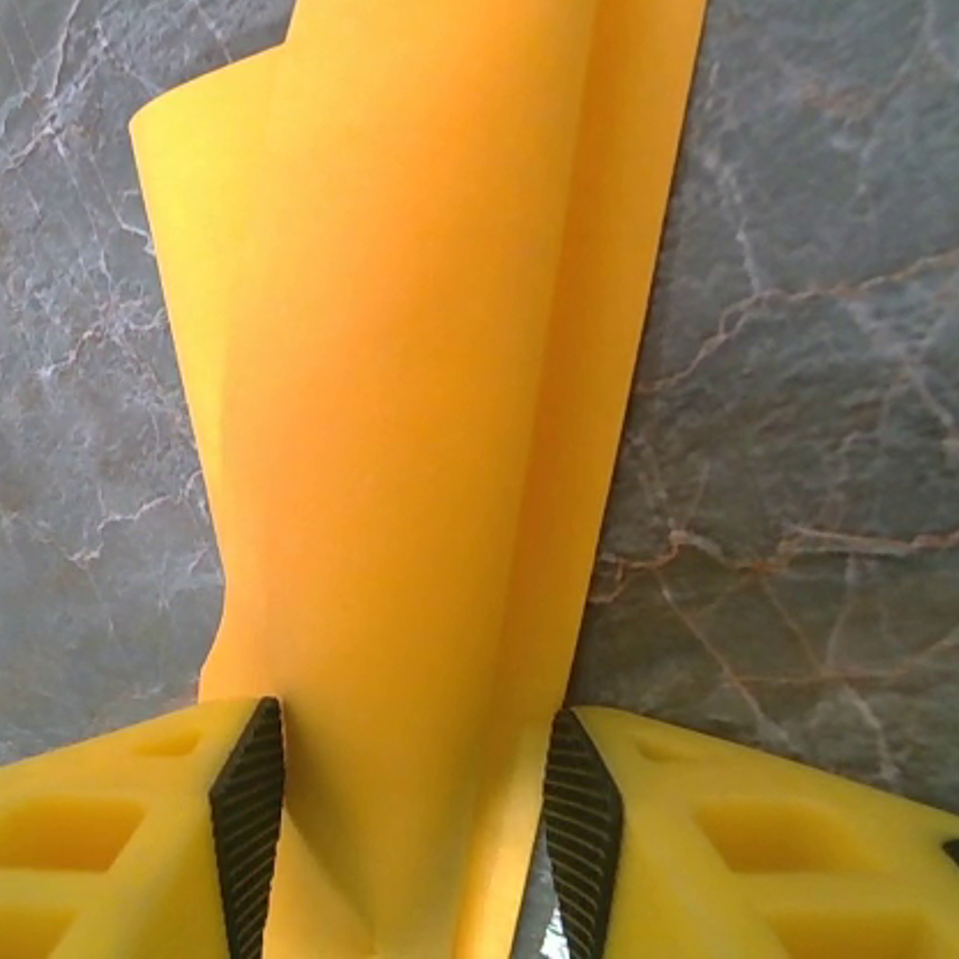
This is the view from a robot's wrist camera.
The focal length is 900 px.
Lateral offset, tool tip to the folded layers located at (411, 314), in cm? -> I'd say 0.1 cm left.
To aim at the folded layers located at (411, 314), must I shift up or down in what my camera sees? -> Move up in the image.
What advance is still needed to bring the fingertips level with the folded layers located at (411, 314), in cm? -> About 1.0 cm.
